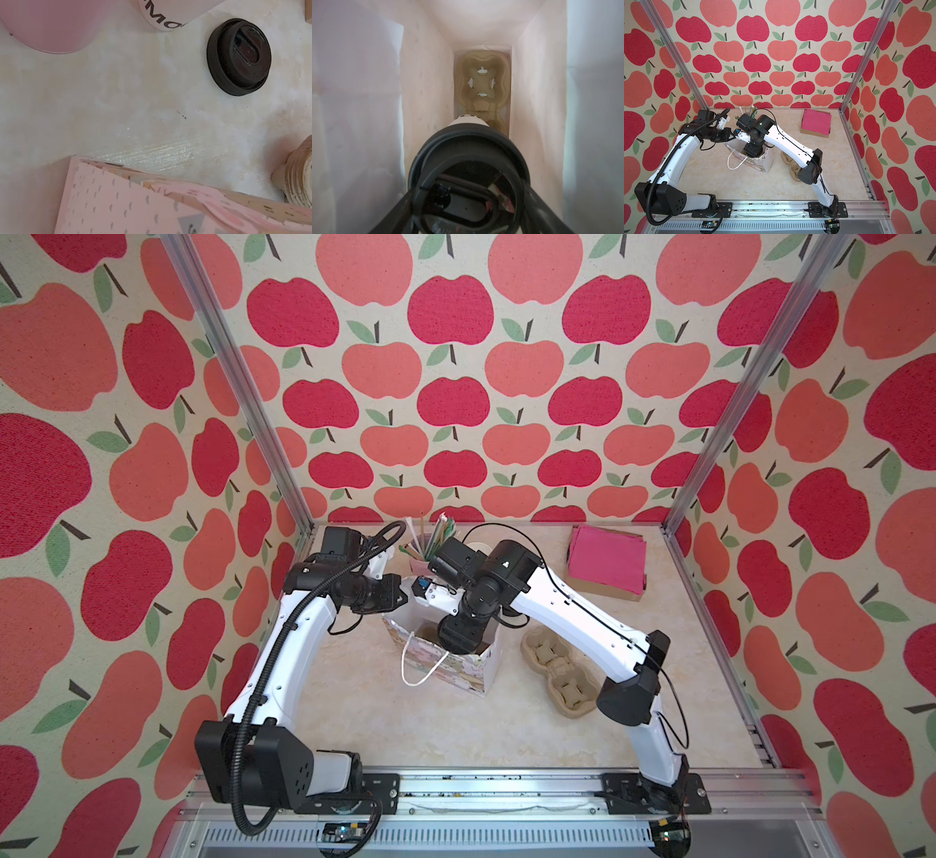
Query: Which is nearer to the camera, would you say: the loose black lid seen at [240, 57] or the spot at [273, 78]? Reply in plain English.
Result: the loose black lid seen at [240, 57]
Query: Which is nearer to the camera, would you say: the spot at [176, 210] or the spot at [223, 136]? Reply in plain English.
Result: the spot at [176, 210]
Query: Which is nearer to the camera, would you say: the spot at [92, 102] or the spot at [182, 33]? Reply in plain English.
Result: the spot at [92, 102]
Query: Which is nearer to the camera, would you say: the spot at [68, 24] or the spot at [144, 72]? Reply in plain English.
Result: the spot at [68, 24]
Query: Please estimate how far the loose black lid seen at [240, 57] lies from the spot at [273, 78]. Measure in mm. Roughly is fine. Reply in plain English.
Result: They're about 89mm apart.
Query: If you measured straight from the spot at [144, 72] to the spot at [176, 210] with a ruler, what would you get? Measure in mm. Roughly is fine. Reply in plain English.
Result: Estimated: 251mm.
